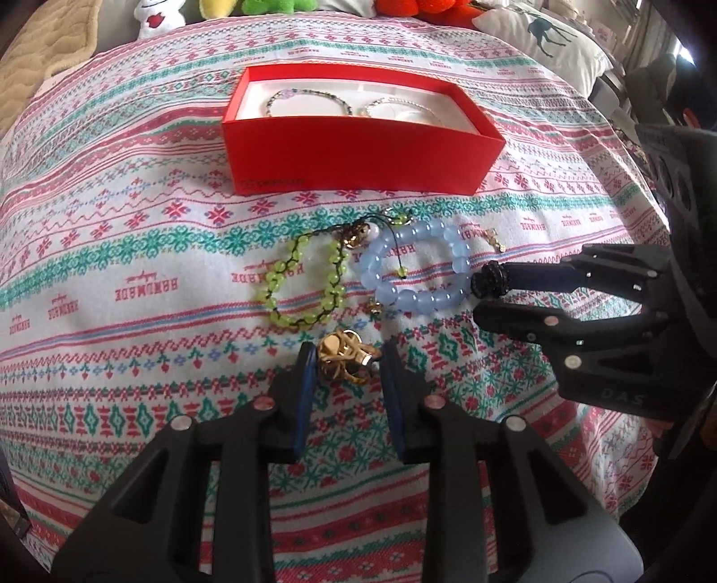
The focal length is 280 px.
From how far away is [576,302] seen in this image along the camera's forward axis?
0.520 ft

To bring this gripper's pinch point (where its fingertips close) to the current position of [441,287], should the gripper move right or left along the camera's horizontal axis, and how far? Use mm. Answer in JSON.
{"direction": "right", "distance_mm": 54}

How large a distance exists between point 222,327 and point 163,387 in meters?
0.044

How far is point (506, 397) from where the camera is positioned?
0.123 metres

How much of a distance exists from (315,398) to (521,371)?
0.373 ft

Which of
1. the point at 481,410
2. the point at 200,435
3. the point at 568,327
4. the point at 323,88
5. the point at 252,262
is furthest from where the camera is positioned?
the point at 323,88

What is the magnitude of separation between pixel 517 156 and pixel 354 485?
31.5cm

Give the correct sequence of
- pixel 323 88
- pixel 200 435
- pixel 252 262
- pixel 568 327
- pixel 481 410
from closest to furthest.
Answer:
pixel 200 435
pixel 568 327
pixel 481 410
pixel 252 262
pixel 323 88

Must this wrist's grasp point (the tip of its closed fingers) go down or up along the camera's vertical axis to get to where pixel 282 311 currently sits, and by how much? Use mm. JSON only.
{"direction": "up", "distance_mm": 21}

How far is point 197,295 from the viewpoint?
0.411ft

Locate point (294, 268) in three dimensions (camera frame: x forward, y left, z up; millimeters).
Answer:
(145, 28, 8)

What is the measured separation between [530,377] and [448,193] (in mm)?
141

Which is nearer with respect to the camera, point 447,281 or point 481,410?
point 481,410

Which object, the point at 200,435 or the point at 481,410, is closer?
the point at 200,435

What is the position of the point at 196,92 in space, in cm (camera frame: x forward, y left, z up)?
(19.2, 14.7, 18.7)

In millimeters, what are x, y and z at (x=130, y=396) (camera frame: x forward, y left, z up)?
(96, 107, -56)

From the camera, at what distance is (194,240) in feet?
0.441

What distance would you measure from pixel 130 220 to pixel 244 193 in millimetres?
79

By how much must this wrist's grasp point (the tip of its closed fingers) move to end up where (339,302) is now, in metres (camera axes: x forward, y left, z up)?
(0.010, 0.004, 0.025)

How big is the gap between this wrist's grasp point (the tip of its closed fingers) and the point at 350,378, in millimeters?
16

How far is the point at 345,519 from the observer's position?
86 mm

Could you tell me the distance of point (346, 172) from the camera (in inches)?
6.44

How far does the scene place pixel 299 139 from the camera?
13.5 centimetres

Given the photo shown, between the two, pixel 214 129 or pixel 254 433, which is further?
pixel 214 129

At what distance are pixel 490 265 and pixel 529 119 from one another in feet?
1.128

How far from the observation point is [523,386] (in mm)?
123

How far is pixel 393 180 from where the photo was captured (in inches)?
6.87
